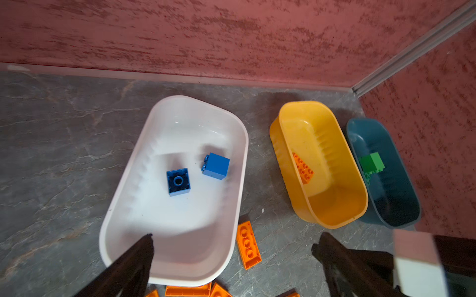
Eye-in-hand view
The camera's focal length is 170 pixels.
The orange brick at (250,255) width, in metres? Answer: 0.034 m
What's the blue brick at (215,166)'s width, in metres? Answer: 0.044 m
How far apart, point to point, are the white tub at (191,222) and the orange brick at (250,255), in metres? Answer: 0.116 m
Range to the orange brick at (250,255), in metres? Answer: 0.290 m
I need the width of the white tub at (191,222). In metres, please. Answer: 0.165 m
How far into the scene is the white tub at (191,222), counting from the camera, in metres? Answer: 0.280 m
